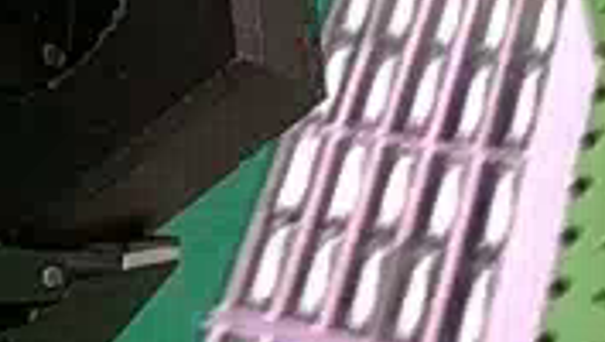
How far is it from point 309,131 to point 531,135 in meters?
0.187

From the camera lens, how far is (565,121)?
605mm

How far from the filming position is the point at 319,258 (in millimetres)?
577

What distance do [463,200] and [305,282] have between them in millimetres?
135

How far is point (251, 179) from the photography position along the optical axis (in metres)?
0.615

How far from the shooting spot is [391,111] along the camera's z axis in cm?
60.1

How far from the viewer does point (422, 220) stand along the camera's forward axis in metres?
0.550

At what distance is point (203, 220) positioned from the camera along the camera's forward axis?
57.8 centimetres

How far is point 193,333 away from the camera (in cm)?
58.5

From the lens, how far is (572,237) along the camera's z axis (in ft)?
2.128

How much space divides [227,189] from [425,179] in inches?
5.98

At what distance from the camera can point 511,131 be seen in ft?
1.783

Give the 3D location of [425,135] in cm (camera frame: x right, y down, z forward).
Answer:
(9.7, -2.8, 57.8)

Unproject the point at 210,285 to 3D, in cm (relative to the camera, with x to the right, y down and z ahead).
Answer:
(-6.6, 8.7, 59.2)

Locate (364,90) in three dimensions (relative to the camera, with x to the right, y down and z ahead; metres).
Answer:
(0.053, -0.067, 0.620)
